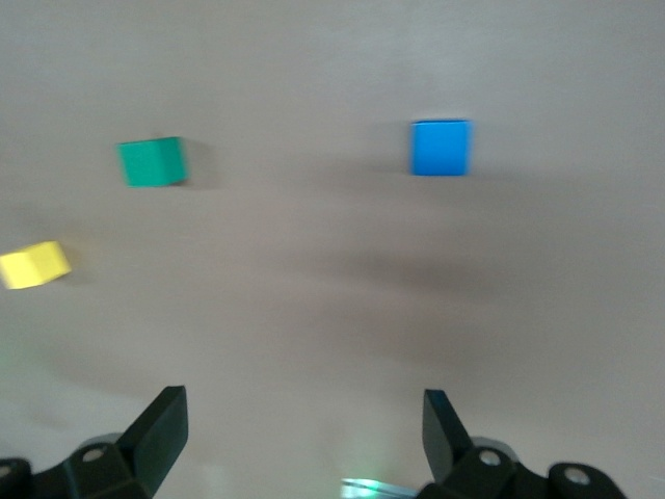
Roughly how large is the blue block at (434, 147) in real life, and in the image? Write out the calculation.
Actual size: about 5.0 cm
Edge pixels: (413, 147), (469, 147)
Size in pixels = 469 - 413 = 56 px
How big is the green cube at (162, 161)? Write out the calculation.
Actual size: about 6.6 cm
Edge pixels: (123, 166), (184, 159)
Size in pixels = sqrt((184 - 123)^2 + (166 - 159)^2) = 61 px
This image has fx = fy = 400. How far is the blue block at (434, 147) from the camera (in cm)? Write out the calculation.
Depth = focal length * actual size / size in pixels = 400 * 5.0 / 56 = 35.7 cm
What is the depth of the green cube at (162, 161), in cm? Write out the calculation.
Depth = focal length * actual size / size in pixels = 400 * 6.6 / 61 = 43.3 cm
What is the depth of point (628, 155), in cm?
37.8
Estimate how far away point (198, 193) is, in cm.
49.4
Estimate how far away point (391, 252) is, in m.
0.465
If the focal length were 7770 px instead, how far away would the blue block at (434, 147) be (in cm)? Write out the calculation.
Depth = focal length * actual size / size in pixels = 7770 * 5.0 / 56 = 693.8 cm
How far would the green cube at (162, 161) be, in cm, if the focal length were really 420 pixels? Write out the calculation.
Depth = focal length * actual size / size in pixels = 420 * 6.6 / 61 = 45.4 cm
